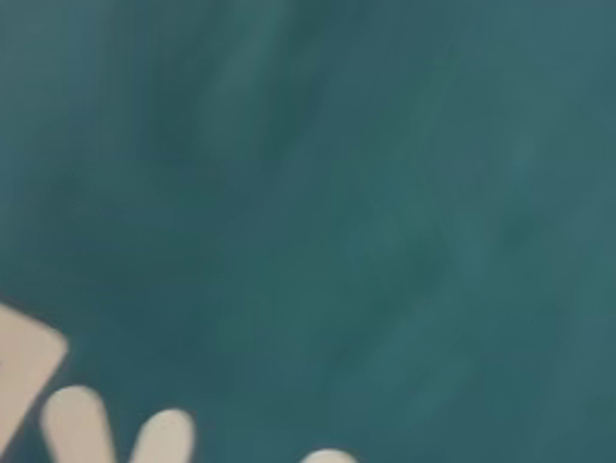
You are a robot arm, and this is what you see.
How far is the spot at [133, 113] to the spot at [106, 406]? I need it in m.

0.078m

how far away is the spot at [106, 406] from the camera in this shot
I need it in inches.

12.2in

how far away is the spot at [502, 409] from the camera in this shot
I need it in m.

0.291m

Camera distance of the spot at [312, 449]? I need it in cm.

29.4cm

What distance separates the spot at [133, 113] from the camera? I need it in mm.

351mm

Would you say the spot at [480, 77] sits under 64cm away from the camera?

yep

